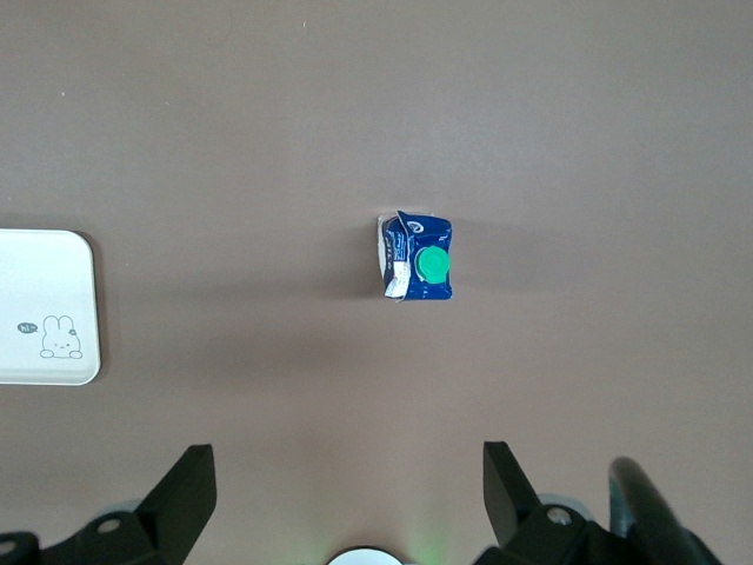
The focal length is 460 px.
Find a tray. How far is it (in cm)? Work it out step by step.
Location: (47, 307)
Edges: (50, 230), (50, 384)
Size in the image = 384 − 230 = 154 px
Actual size ≈ 22.0 cm
Depth = focal length × actual size ÷ size in the image = 460 × 22.0 ÷ 154 = 65.7 cm
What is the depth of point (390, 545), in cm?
69.6
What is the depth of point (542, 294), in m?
0.627
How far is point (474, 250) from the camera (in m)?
0.617
